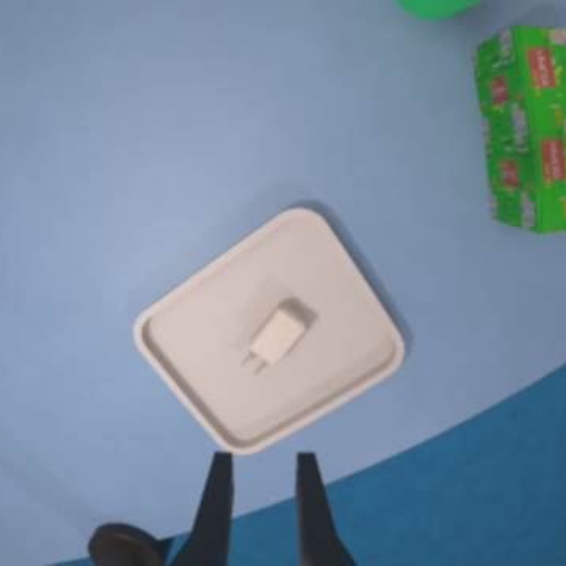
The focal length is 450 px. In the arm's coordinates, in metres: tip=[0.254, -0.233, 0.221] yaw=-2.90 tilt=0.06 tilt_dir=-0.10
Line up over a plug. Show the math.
Plug: at (277, 335)
Going straight down, the gripper lands at: (283, 263)
Offset right in the picture ≈ -0.003 m
Offset up in the picture ≈ -0.050 m
Picture right, in the arm's axes = (cos(yaw), sin(yaw)) = (cos(-2.90), sin(-2.90)) = (-0.971, -0.239)
Picture up, in the arm's axes = (-sin(yaw), cos(yaw)) = (0.239, -0.971)
Move = offset right × picture right + offset up × picture up = -0.003 × (-0.971, -0.239) + (-0.050) × (0.239, -0.971) = (-0.009, 0.049) m
Target = tip + move = (0.254, -0.233) + (-0.009, 0.049) = (0.245, -0.184) m
Length of the move = √((-0.009)² + 0.049²) = 0.050 m
Already lined up (within 0.02 m)? 0.050 ≥ 0.02, so no
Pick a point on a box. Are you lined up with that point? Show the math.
Box: at (555, 128)
Going straight down, the gripper lands at: (283, 263)
Offset right in the picture ≈ 0.174 m
Offset up in the picture ≈ 0.108 m
Picture right, in the arm's axes = (cos(yaw), sin(yaw)) = (cos(-2.90), sin(-2.90)) = (-0.971, -0.239)
Picture up, in the arm's axes = (-sin(yaw), cos(yaw)) = (0.239, -0.971)
Move = offset right × picture right + offset up × picture up = 0.174 × (-0.971, -0.239) + 0.108 × (0.239, -0.971) = (-0.143, -0.146) m
Target = tip + move = (0.254, -0.233) + (-0.143, -0.146) = (0.111, -0.379) m
Length of the move = √((-0.143)² + (-0.146)²) = 0.204 m
Lined up (within 0.02 m)? 0.204 ≥ 0.02, so no
